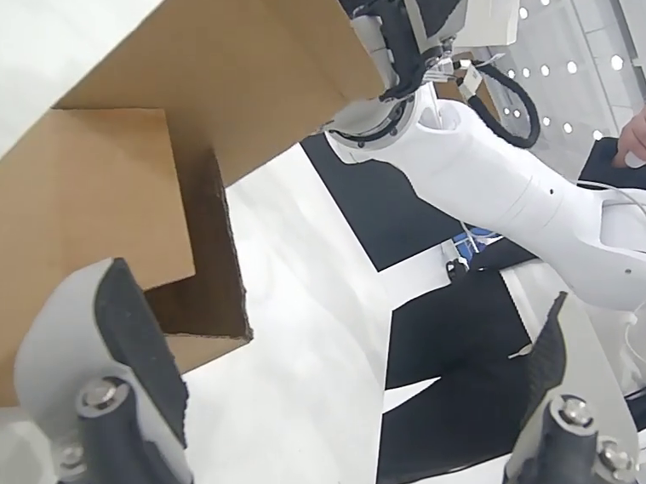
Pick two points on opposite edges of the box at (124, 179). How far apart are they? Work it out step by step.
Physical size ≈ 9.5 cm
Opposite edges: (54, 105), (244, 305)
Size in pixels = √((244 − 54)² + (305 − 105)²) = 276 px
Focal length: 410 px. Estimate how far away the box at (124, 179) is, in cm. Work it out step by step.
Depth = focal length × physical size ÷ size in pixels = 410 × 9.5 ÷ 276 = 14.1 cm
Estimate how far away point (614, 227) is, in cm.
45.3
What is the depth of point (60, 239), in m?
0.119
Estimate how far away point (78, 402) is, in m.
0.077
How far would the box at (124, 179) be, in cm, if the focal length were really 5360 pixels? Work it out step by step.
Depth = focal length × physical size ÷ size in pixels = 5360 × 9.5 ÷ 276 = 184.5 cm
